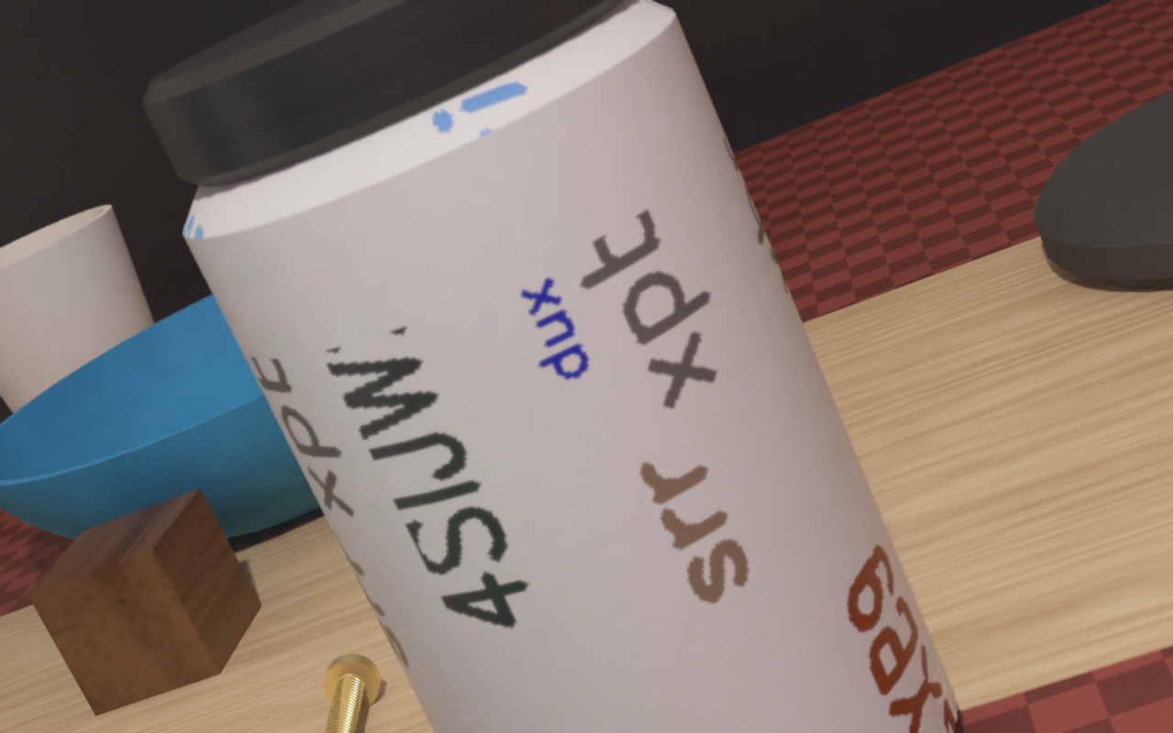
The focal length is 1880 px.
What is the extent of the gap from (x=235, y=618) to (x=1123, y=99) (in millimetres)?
309

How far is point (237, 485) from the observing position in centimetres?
48.3

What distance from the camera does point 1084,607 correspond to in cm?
30.5

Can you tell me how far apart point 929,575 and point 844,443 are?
0.080 m

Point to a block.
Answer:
(147, 603)

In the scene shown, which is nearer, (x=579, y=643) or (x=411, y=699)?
(x=579, y=643)

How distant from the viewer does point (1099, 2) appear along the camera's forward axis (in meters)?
0.827

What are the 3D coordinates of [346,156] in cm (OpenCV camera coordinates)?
(-2.9, -2.6, 22.9)

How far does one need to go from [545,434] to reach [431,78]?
1.82 inches

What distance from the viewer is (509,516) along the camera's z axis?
23.9cm

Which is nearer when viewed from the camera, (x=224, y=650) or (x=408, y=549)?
(x=408, y=549)

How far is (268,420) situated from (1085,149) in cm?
21.7

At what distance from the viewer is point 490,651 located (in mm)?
249

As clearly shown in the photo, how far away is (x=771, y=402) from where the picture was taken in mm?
249

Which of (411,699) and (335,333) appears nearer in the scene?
(335,333)

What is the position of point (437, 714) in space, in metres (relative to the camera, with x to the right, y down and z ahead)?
(-0.021, 0.049, 0.266)

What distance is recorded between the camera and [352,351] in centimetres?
23.6

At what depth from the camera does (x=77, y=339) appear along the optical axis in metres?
0.637
